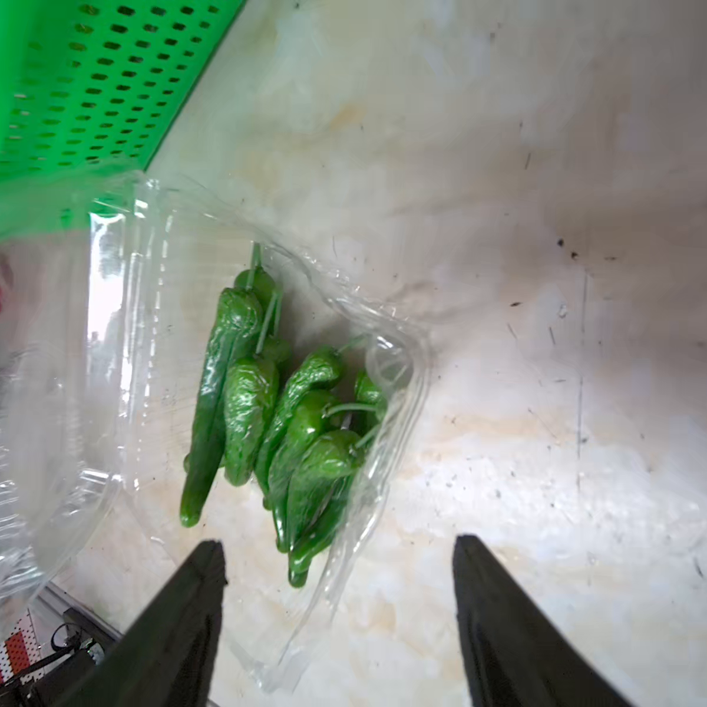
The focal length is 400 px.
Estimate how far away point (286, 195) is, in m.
0.197
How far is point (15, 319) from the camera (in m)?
0.447
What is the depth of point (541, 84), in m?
0.130
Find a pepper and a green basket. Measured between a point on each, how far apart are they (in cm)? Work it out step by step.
Pepper: at (237, 307), depth ≈ 18.4 cm
Green basket: at (84, 75), depth ≈ 16.1 cm
Difference in the image plane ≈ 10.3 cm
Depth difference = 18.4 − 16.1 = 2.3 cm
Straight-line distance = √(difference in the image plane² + depth difference²) = √(10.3² + 2.3²) = 10.6 cm
